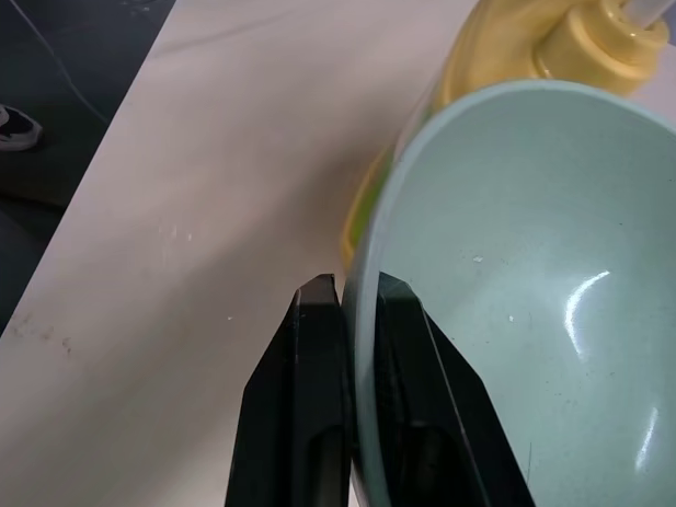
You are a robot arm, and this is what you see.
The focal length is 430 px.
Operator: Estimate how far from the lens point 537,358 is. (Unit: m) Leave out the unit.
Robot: 0.137
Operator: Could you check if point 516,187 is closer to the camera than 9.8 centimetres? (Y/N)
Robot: N
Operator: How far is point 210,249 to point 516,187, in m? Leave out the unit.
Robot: 0.171
